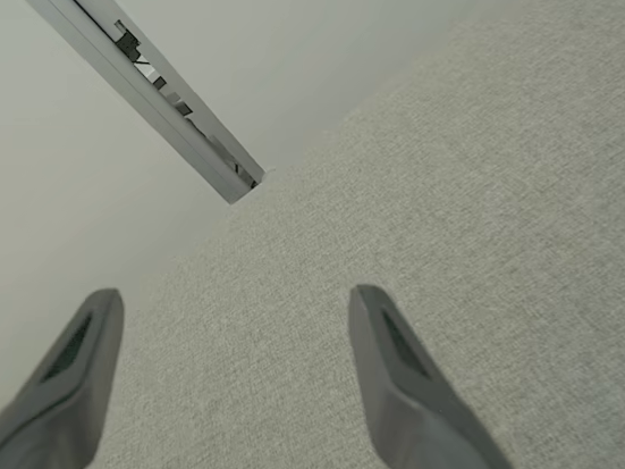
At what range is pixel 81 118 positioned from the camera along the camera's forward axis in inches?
24.23

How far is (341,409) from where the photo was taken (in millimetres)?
227

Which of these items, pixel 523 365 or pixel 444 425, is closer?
pixel 444 425

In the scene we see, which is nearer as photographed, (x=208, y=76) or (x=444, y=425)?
(x=444, y=425)

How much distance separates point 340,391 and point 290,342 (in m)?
0.043

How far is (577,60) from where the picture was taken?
0.959 feet

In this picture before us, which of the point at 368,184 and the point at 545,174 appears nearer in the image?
the point at 545,174

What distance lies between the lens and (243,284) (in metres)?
0.329

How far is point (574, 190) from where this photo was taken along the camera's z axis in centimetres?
23.6

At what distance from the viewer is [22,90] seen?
1.915 feet

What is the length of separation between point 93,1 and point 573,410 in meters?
0.567

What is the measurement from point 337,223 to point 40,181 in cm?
47.5

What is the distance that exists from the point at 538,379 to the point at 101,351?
0.152 m

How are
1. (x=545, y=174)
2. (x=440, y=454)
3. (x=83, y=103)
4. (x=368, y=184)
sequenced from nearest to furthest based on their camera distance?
(x=440, y=454)
(x=545, y=174)
(x=368, y=184)
(x=83, y=103)

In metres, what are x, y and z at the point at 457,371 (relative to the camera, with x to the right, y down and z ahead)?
(0.050, 0.049, 0.211)

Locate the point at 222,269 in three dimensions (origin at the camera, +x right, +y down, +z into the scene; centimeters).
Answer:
(-5.9, 2.3, 35.9)

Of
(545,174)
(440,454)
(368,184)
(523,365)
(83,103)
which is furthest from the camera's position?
(83,103)

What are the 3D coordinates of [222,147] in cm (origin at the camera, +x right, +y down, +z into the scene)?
(-11.1, -10.8, 67.5)

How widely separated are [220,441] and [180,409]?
0.040m

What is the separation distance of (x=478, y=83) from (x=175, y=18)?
379 millimetres

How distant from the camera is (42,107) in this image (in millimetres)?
598

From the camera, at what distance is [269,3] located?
0.598m

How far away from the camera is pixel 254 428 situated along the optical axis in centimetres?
24.6
